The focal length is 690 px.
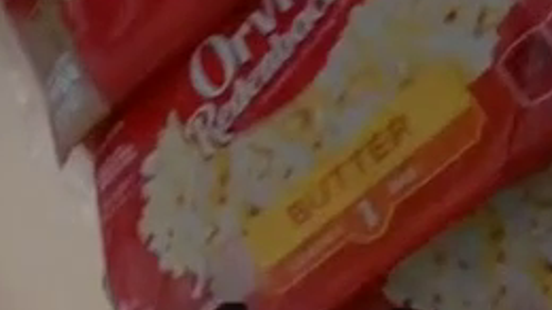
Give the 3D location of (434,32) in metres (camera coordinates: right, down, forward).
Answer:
(0.034, -0.026, 0.152)

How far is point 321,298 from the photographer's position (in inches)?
6.16

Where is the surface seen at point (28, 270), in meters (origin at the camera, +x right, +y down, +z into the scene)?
(-0.091, 0.043, 0.249)

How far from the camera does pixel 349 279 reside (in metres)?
0.154

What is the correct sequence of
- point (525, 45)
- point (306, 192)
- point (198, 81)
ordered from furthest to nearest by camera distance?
point (198, 81) → point (306, 192) → point (525, 45)

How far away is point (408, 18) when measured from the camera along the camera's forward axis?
157mm

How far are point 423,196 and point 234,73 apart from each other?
63mm

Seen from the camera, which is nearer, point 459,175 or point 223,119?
point 459,175

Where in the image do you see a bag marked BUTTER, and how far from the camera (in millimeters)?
[366, 181], 154 millimeters

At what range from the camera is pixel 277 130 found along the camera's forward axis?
0.171 m

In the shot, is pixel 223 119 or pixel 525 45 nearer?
pixel 525 45

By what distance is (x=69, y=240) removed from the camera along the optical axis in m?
0.239

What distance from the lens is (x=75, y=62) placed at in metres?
0.202

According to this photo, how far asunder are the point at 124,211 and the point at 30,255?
2.92 inches

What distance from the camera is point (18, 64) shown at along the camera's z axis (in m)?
0.244

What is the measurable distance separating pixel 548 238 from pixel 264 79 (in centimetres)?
7.8

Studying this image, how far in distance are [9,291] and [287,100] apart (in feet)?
0.484

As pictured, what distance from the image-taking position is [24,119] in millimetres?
244
